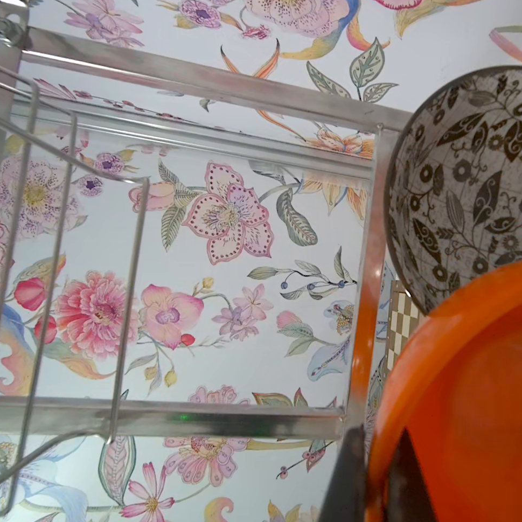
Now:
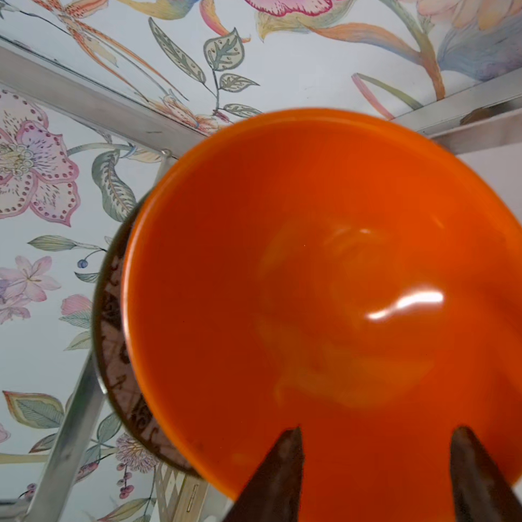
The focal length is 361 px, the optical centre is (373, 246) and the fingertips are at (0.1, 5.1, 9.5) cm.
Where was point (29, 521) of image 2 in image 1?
[347, 420]
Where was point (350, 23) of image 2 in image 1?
out of view
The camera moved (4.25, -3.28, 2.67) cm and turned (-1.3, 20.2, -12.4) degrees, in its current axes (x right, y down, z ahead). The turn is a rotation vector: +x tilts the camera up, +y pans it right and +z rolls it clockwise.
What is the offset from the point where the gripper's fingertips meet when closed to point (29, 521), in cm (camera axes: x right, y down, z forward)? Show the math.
Match in image 1: (347, 420)
Lens distortion: small
With the camera's turn undone = (347, 420) rotated by (1.3, -20.2, 12.4) degrees = (170, 404)
Disparity in x = 170 - 29 = 141 px
Pixels from centre = 170 - 373 = -203 px
Depth = (focal length × move right - pixels from centre × move ahead) / disparity = (361 × 4.25 - (-203) × 2.67) / 141 = (1534.25 - (-542.01)) / 141 = 2076.26 / 141 = 14.7 cm
Right of the camera ≈ -14.0 cm
Down from the camera ≈ 10.5 cm
Offset = (right, down, depth) - fingertips = (-14.0, 10.5, 14.7) - (0.1, 5.1, 9.5) = (-14.1, 5.4, 5.2) cm
Between the fingers? no
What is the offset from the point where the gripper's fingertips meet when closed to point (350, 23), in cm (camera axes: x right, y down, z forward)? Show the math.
Match in image 1: out of view, so can't triangulate
Depth by eye ≈ 26.5 cm
Right of the camera ≈ -1.6 cm
Down from the camera ≈ -15.2 cm
Offset = (right, down, depth) - fingertips = (-1.6, -15.2, 26.5) - (0.1, 5.1, 9.5) = (-1.7, -20.3, 17.0) cm
Between the fingers? no
